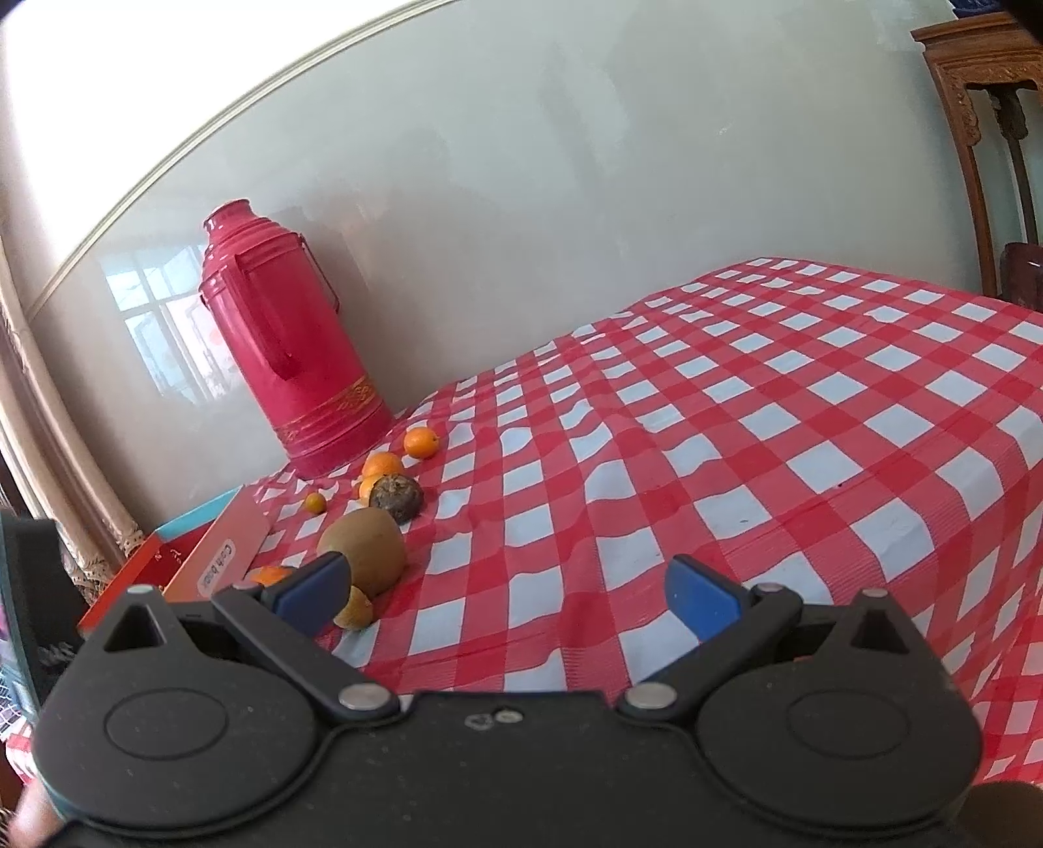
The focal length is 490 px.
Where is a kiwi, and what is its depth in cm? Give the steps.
Pixel: (367, 534)
Endpoints: (337, 519), (400, 576)
Size in pixels = √((400 − 337)² + (576 − 519)²) = 85 px
Physical size ≈ 5.3 cm
Depth = focal length × physical size / size in pixels = 490 × 5.3 / 85 = 30.6 cm
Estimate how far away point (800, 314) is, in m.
0.380
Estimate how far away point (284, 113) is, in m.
0.525
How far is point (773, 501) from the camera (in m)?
0.209
